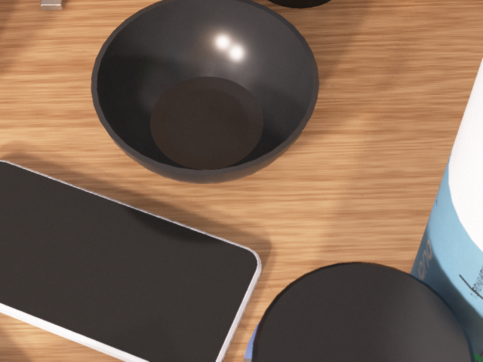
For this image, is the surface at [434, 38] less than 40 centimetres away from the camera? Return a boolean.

false

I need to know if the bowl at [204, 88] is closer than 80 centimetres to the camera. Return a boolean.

true

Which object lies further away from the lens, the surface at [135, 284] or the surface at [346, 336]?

The surface at [135, 284] is deeper.

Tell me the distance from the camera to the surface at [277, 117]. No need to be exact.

Close to 54 centimetres.

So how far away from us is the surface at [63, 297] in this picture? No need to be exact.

Around 48 centimetres.

